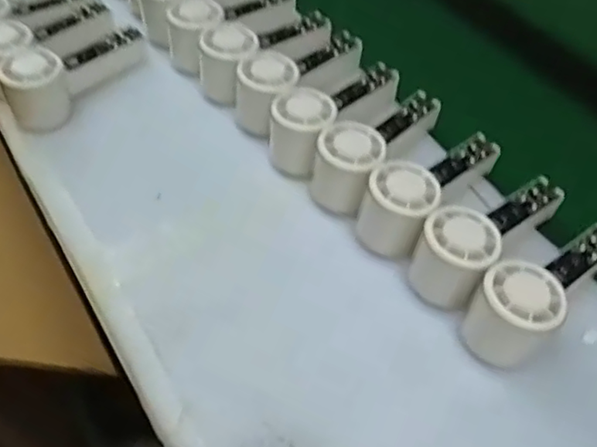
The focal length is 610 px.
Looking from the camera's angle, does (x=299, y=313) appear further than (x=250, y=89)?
No

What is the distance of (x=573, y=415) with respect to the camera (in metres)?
0.418

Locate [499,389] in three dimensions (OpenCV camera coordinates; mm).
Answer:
(143, 118, 432)

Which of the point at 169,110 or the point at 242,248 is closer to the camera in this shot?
the point at 242,248

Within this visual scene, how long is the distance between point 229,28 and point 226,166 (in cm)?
14.2

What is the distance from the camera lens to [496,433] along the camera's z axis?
41.5 cm

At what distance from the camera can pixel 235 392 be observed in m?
0.432

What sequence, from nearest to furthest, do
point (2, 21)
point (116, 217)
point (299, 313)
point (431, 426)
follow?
point (431, 426), point (299, 313), point (116, 217), point (2, 21)

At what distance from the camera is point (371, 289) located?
0.483m

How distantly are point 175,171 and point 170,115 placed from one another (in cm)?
7.7

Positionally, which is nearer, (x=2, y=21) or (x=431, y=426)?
(x=431, y=426)

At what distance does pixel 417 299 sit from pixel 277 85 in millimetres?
225

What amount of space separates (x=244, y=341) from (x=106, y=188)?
194 mm

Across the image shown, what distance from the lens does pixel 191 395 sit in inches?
16.89

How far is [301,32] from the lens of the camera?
2.109ft

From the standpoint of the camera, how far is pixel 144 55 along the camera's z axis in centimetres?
64.8

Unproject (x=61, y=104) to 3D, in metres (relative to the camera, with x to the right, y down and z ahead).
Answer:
(-0.232, -0.117, 0.601)

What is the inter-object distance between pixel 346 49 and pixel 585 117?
421 mm

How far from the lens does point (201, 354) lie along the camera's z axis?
1.478ft

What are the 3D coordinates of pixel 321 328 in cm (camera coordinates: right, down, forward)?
(1.7, 8.0, 46.1)

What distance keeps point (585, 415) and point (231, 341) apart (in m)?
0.254

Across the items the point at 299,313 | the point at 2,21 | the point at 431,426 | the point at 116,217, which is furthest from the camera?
the point at 2,21

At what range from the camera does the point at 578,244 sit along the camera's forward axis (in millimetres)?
470
